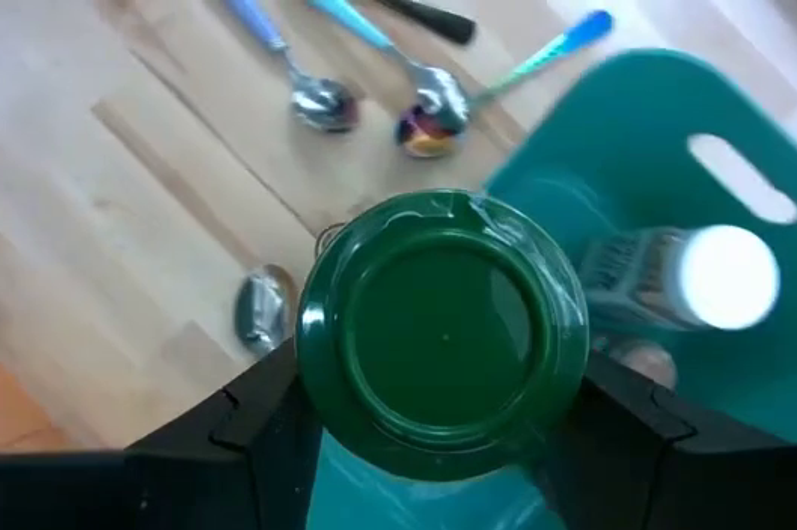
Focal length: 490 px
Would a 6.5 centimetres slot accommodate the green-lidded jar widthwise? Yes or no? yes
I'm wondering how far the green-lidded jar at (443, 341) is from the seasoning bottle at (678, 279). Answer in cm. about 18.3 centimetres
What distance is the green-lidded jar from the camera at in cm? about 7.7 centimetres
